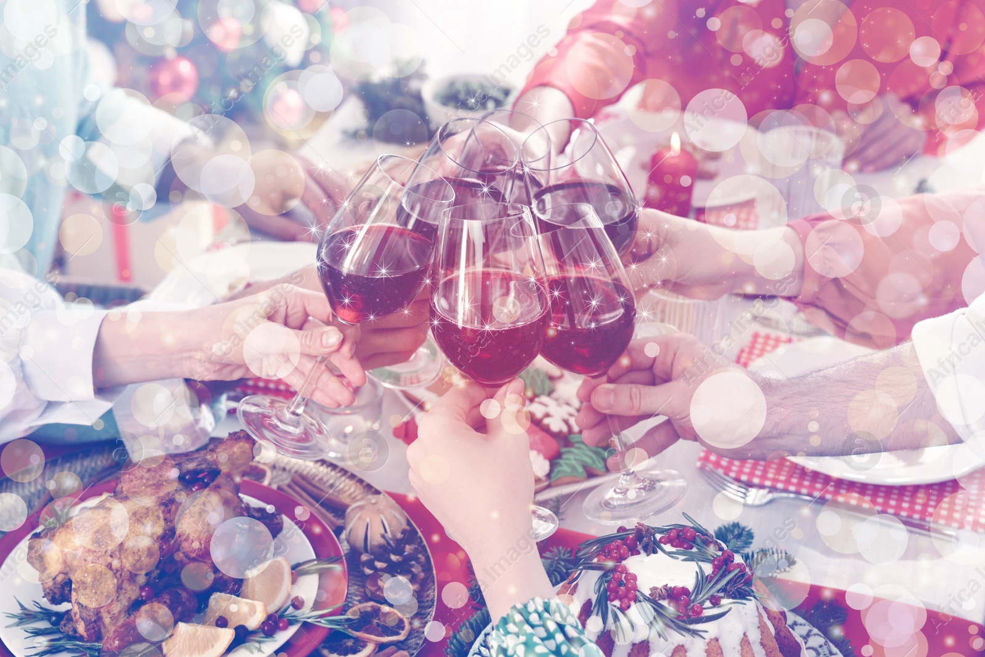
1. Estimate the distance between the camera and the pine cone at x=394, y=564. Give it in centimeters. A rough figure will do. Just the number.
49
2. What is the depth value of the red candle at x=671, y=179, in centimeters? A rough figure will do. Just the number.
73
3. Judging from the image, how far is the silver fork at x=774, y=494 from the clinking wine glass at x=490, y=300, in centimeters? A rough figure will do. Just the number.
27
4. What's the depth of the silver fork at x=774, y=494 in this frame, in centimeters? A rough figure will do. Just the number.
55
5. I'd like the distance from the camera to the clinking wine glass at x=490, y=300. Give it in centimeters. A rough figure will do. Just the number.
45
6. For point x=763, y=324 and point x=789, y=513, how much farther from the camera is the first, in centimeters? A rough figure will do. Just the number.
18
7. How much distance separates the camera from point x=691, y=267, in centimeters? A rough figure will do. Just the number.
69
